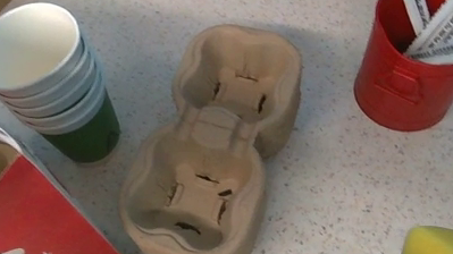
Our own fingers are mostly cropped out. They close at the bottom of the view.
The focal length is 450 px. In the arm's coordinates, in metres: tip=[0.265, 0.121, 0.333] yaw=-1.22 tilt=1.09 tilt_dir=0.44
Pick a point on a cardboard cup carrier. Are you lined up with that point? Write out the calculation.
Cardboard cup carrier: pixel (211, 147)
Where the gripper would land if lowered straight down: below the image
Offset right in the image ≈ -0.010 m
Offset up in the image ≈ 0.141 m
Image right, in the arm's axes = (cos(yaw), sin(yaw)) = (cos(-1.22), sin(-1.22)) = (0.344, -0.939)
Image up, in the arm's axes = (-sin(yaw), cos(yaw)) = (0.939, 0.344)
Move = offset right × image right + offset up × image up = -0.010 × (0.344, -0.939) + 0.141 × (0.939, 0.344) = (0.129, 0.058) m
Target = tip + move = (0.265, 0.121) + (0.129, 0.058) = (0.394, 0.179) m
Distance to move = √(0.129² + 0.058²) = 0.141 m
Lined up (within 0.02 m)? 0.141 ≥ 0.02, so no
